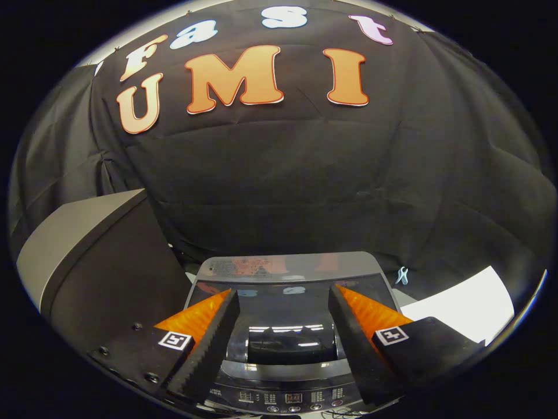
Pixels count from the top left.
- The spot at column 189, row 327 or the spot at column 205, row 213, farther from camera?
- the spot at column 205, row 213
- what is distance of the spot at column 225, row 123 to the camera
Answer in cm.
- around 61.1 cm
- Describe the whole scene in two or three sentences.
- A gripper with two dark fingers, orange parts and black-and-white square markers reaches towards a dark, glossy machine with a row of controls along its front. Behind it hangs a black cloth with large, colourful letters fixed near the top. A white sheet-like object is at the right, and a large grey and black shape is at the left.
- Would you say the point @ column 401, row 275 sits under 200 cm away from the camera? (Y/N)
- Y
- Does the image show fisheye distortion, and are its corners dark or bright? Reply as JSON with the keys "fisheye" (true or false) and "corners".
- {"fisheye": true, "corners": "dark"}
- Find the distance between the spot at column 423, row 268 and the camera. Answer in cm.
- around 89.7 cm
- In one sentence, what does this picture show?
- It is a wide-angle view of a two-fingered gripper in front of a dark, glossy machine, with a black cloth decorated with letters behind it.
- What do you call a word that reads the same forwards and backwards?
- It is called a palindrome.
